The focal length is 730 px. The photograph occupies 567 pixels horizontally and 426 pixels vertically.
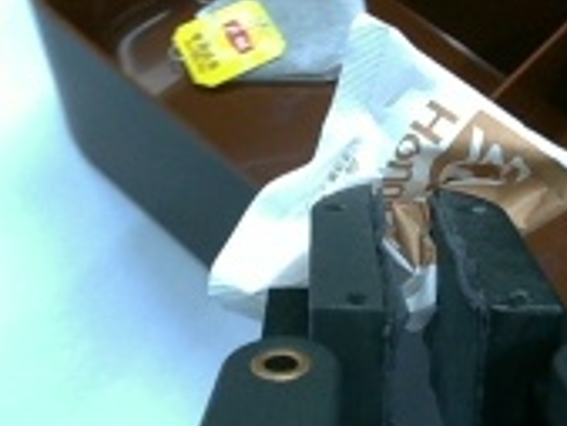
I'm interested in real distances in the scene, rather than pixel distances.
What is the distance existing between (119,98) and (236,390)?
0.12 meters

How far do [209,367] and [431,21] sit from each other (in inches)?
5.83

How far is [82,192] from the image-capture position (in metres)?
0.22

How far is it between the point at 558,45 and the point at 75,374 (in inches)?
6.36

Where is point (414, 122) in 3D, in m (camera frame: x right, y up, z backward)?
(0.020, 0.014, -0.109)

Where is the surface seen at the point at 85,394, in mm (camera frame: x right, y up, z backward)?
(-51, -47, -194)

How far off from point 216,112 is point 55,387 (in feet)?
0.32

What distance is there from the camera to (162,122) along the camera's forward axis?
16.7cm

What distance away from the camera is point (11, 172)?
0.743 feet

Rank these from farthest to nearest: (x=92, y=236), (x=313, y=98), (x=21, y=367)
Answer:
(x=313, y=98), (x=92, y=236), (x=21, y=367)

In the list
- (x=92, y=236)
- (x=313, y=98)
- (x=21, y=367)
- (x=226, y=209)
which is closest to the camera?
(x=226, y=209)

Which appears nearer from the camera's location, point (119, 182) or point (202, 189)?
point (202, 189)

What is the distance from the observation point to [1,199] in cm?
22.1

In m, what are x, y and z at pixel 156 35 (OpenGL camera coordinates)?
(-0.043, 0.061, -0.252)

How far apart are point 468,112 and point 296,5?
0.16m

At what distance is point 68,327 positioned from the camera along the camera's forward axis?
0.665 ft

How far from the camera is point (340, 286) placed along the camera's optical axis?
0.261 ft

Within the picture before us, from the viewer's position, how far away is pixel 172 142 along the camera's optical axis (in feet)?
0.56

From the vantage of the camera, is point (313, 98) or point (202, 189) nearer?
point (202, 189)

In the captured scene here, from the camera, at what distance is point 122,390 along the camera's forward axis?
19.4 centimetres

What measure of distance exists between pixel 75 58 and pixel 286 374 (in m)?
0.13

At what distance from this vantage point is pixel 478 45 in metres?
0.25

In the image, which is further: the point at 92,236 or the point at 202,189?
the point at 92,236
